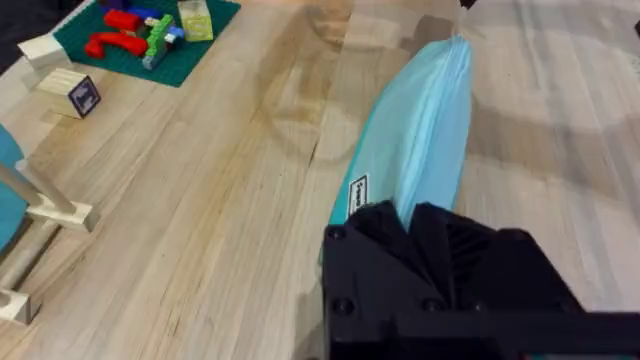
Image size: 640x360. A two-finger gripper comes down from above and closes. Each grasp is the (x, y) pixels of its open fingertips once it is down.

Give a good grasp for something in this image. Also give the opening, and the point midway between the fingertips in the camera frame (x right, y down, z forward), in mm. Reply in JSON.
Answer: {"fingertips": [[51, 127], [103, 77]], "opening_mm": 70, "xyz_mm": [-217, -75, 332]}

